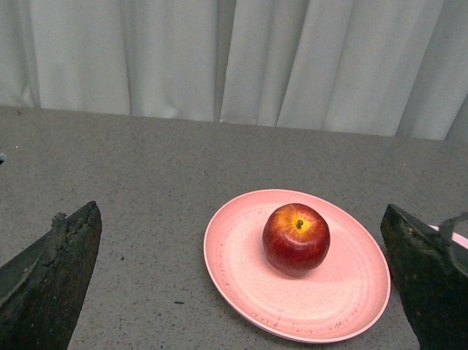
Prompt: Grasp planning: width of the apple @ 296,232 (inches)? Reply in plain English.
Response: About 3.0 inches across.

